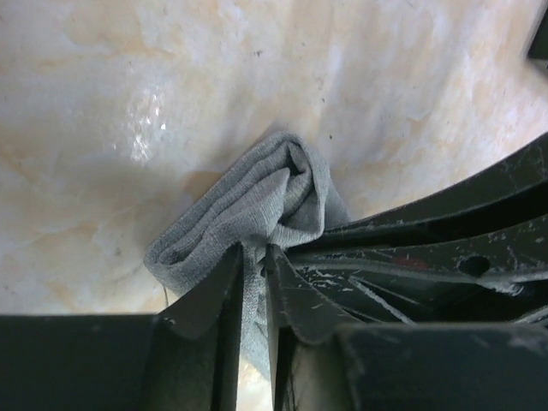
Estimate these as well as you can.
Looking at this photo, what's the depth of the surface at [533, 61]? In centimeters, please. Return JSON. Answer: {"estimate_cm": 31.5}
Figure out whether the surface at [501, 149] or the surface at [98, 234] is nearer the camera. Return JSON. Answer: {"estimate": "surface at [98, 234]"}
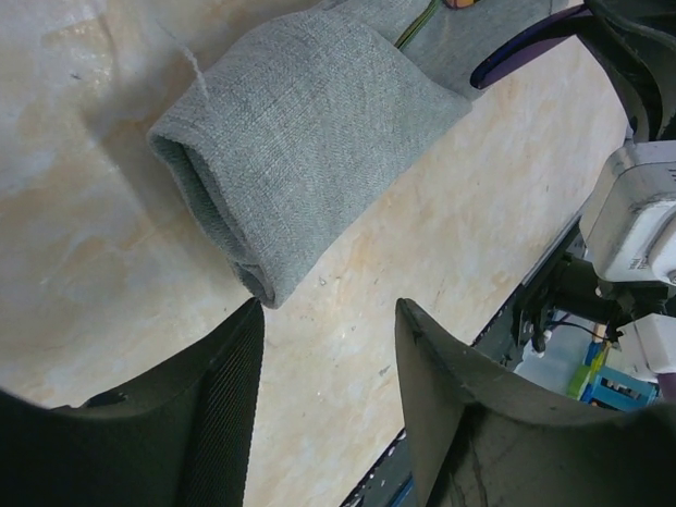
Looking at this photo, what's the depth of the surface at [394, 52]? In centimeters, please. Return JSON. Answer: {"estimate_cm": 16.7}
Figure out whether the surface at [508, 301] or the surface at [655, 209] is nearer the camera. Return JSON. Answer: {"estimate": "surface at [655, 209]"}
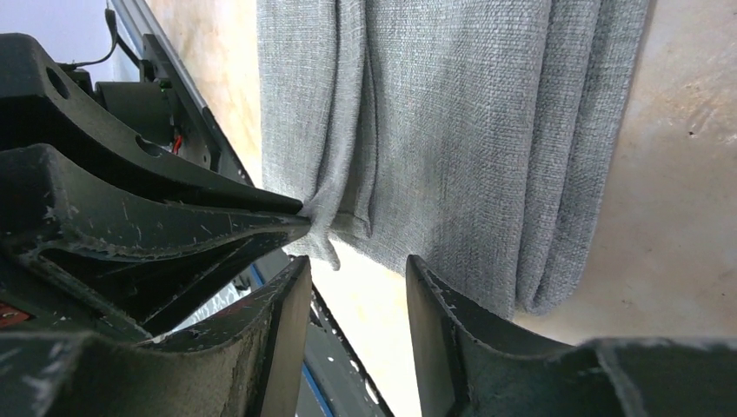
Looking at this photo, what's the depth of the surface at [139, 187]? In centimeters, please. Return JSON. Answer: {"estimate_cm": 11.0}
Figure out whether the surface at [530, 227] or the surface at [453, 263] is nearer the camera. Return JSON. Answer: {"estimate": "surface at [530, 227]"}
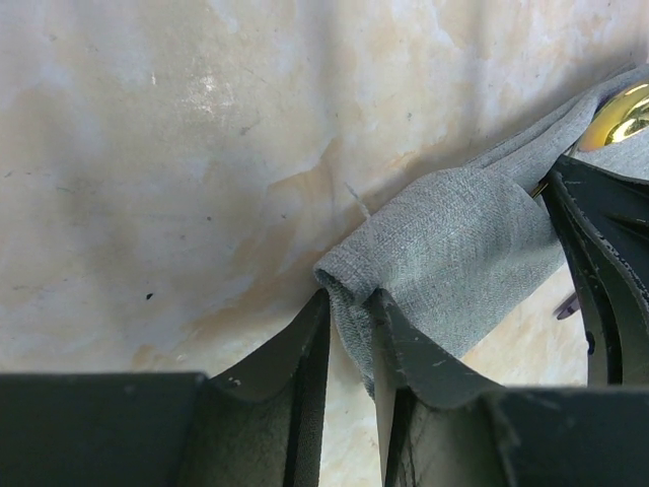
Looking at this photo, what's the depth of the surface at [472, 43]? In centimeters, please. Return JSON. Answer: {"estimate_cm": 15.6}
Figure out whether the surface at [146, 151] or the surface at [606, 351] is nearer the camera. Return JSON. Answer: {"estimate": "surface at [146, 151]"}
